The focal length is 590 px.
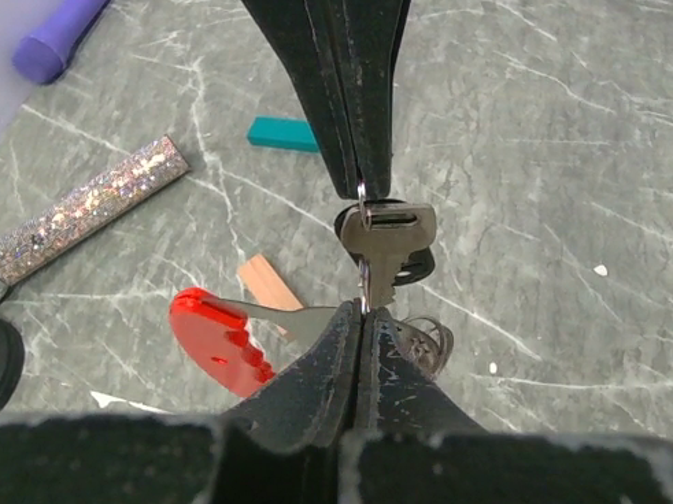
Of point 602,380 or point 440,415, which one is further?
point 602,380

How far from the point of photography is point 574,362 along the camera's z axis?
1.260 ft

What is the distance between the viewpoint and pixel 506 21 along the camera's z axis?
56.1 cm

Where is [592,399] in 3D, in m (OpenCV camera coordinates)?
(0.166, 0.096, 0.369)

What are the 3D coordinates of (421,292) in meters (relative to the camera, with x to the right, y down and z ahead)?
(0.065, 0.030, 0.441)

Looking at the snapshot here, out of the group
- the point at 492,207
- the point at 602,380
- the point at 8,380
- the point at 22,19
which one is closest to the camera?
the point at 602,380

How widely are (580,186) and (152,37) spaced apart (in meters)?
0.511

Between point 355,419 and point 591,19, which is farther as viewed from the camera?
point 591,19

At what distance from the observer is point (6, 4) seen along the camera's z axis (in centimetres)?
67.3

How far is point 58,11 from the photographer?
0.709 metres

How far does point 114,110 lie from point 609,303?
0.527 meters

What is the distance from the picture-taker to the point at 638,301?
1.282ft

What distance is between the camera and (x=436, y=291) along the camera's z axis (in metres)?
0.439

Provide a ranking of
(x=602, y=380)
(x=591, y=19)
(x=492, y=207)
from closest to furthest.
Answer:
1. (x=602, y=380)
2. (x=492, y=207)
3. (x=591, y=19)

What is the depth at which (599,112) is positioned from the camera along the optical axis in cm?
47.8

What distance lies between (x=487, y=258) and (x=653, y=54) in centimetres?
24.9

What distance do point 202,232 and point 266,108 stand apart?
0.471 ft

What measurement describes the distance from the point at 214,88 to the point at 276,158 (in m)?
0.131

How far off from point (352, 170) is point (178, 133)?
51.2 centimetres

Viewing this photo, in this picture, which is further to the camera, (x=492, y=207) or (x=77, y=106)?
(x=77, y=106)

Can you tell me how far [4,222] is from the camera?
604 mm

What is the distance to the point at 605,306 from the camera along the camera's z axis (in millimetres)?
397

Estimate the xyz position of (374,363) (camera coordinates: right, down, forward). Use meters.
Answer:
(0.007, 0.019, 0.102)
